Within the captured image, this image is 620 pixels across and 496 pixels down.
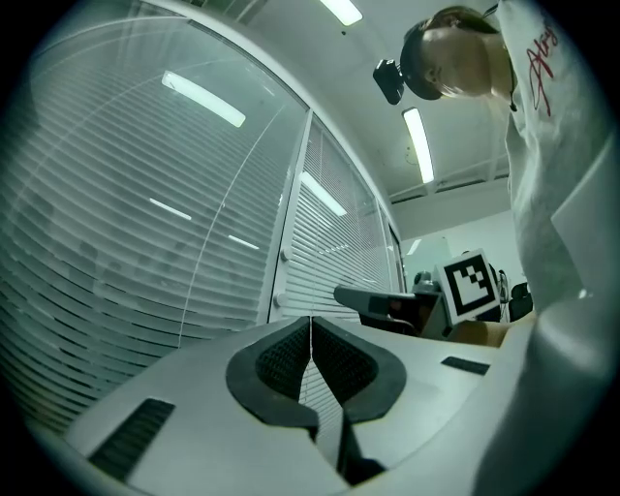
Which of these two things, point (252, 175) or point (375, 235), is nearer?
point (252, 175)

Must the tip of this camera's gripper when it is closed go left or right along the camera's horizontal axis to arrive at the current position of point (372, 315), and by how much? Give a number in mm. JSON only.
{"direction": "right", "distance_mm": 65}

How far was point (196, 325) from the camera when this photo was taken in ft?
0.695

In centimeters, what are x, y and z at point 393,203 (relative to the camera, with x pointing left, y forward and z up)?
(-204.5, 317.7, 106.2)

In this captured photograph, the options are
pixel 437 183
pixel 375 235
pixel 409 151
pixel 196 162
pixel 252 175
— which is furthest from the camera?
pixel 437 183

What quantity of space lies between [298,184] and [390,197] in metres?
3.429

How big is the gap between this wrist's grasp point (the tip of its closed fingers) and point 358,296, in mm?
77

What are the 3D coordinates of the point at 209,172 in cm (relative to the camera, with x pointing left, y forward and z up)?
(23.7, 28.7, 17.9)

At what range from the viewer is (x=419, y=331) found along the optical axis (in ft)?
0.394

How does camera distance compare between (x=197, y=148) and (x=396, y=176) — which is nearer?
(x=197, y=148)

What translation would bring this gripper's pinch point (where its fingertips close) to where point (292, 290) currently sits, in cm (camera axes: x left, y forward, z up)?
(5.6, 28.8, -6.6)

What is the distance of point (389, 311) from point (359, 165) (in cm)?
165.5

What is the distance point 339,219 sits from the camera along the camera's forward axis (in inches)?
28.81

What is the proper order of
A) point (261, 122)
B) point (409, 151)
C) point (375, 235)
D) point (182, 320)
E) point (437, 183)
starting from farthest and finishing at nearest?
point (437, 183) > point (409, 151) > point (375, 235) > point (261, 122) > point (182, 320)

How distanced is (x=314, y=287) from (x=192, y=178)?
0.450 m

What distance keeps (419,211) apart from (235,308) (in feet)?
11.948

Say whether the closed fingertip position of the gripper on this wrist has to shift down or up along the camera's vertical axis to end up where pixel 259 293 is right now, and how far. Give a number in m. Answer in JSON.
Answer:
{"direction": "down", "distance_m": 0.054}

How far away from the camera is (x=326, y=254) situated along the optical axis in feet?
1.867

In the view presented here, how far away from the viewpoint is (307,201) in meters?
0.560

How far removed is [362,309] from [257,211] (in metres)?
0.342

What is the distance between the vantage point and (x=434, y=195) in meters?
2.649

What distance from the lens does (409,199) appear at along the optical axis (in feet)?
9.833

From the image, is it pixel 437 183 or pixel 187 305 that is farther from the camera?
pixel 437 183

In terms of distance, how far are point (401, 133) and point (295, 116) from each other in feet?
7.703

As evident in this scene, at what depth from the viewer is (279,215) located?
42.3 centimetres

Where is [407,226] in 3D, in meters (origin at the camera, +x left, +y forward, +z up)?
(-2.050, 2.709, 0.450)

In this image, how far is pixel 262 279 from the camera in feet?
1.123
